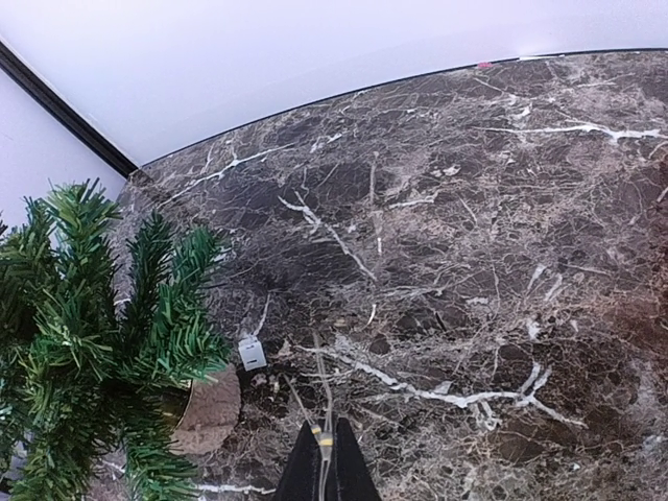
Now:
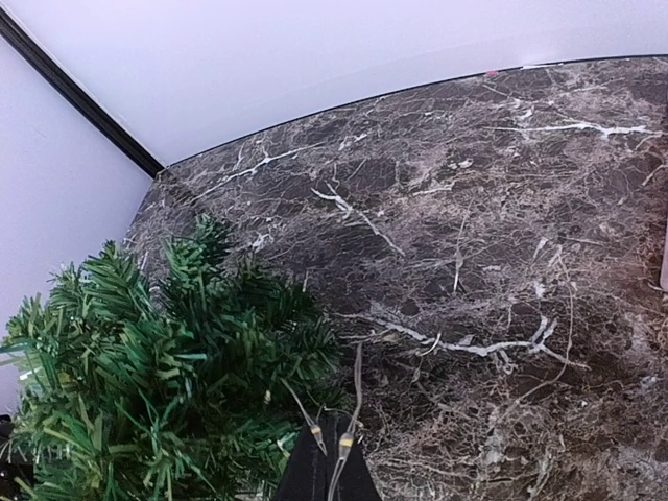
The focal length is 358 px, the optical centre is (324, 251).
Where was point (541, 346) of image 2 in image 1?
[531, 398]
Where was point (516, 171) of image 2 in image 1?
[510, 181]
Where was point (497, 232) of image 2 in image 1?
[485, 256]
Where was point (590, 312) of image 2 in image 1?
[591, 358]
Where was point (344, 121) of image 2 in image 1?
[318, 119]
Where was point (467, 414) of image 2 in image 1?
[439, 474]
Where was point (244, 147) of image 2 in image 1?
[214, 148]
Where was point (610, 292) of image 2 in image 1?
[616, 334]
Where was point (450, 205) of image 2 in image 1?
[431, 220]
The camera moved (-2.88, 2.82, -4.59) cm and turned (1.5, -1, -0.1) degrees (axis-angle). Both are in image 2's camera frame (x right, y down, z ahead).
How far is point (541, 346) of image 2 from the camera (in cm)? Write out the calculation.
In image 1: (531, 398)
Lens distortion: too large to triangulate
Estimated depth ~ 23.5 cm
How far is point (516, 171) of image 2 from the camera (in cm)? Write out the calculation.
In image 1: (510, 181)
Lens distortion: too large to triangulate
Estimated depth ~ 32.4 cm
